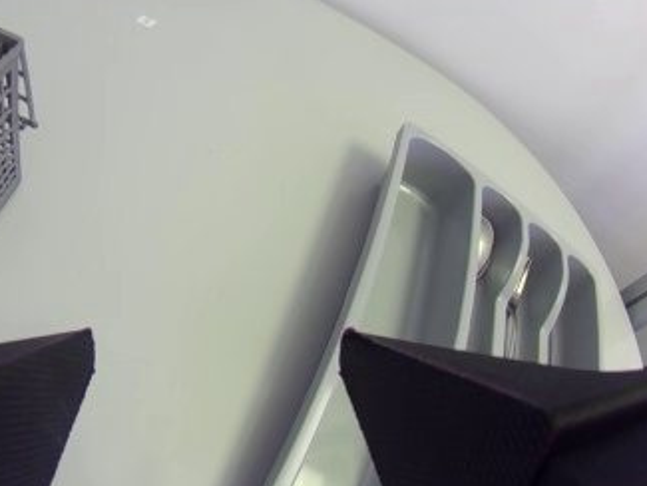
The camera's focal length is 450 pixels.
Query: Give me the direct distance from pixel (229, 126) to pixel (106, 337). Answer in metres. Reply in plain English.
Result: The Euclidean distance from pixel (229, 126) to pixel (106, 337) measures 0.213 metres.
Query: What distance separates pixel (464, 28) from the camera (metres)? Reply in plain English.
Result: Relative to the camera, pixel (464, 28) sits at a depth of 0.602 metres.
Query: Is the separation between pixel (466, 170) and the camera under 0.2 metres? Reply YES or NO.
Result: NO
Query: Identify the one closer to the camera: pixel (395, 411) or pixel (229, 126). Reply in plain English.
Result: Of pixel (229, 126) and pixel (395, 411), the one nearer the lens is pixel (395, 411).
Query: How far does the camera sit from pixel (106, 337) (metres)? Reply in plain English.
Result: Along the camera's viewing axis, pixel (106, 337) is 0.236 metres out.
